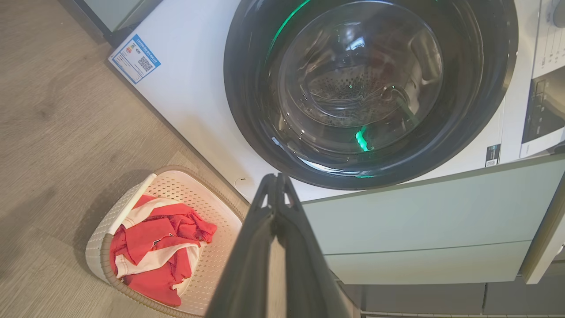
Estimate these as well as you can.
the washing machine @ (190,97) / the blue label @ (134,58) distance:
13.3 centimetres.
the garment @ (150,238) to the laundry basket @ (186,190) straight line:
11.4 centimetres.
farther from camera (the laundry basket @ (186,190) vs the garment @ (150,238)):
The laundry basket.
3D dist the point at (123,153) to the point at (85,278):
25.0 centimetres.
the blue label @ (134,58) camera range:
44.9 centimetres.
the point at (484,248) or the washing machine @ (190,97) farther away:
The point at (484,248).
